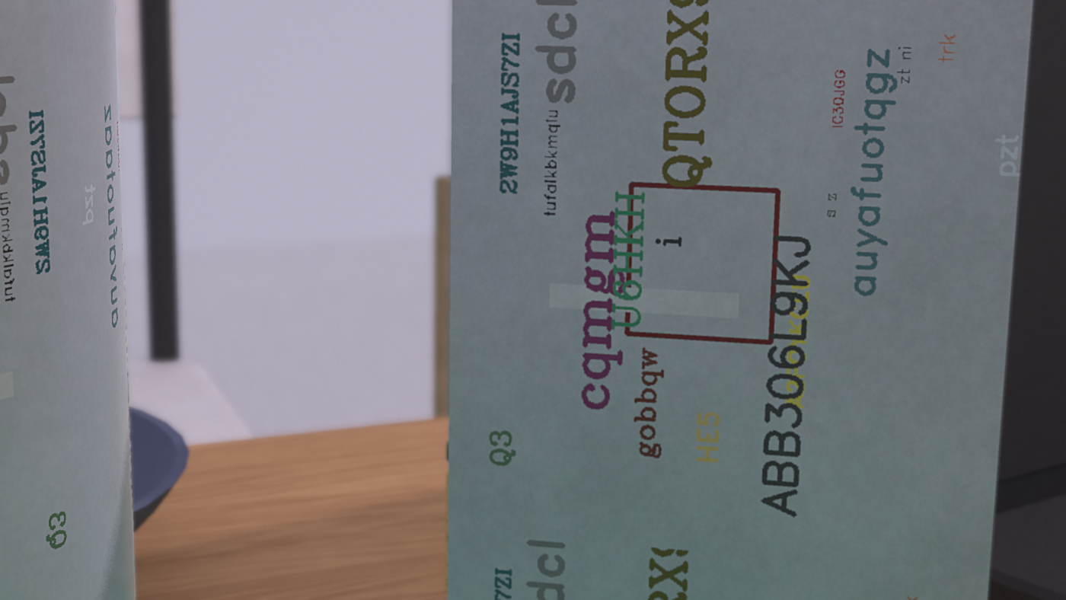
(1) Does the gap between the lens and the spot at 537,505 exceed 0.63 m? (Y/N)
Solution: N
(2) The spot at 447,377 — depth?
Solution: 2.081 m
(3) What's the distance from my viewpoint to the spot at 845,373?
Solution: 0.286 m
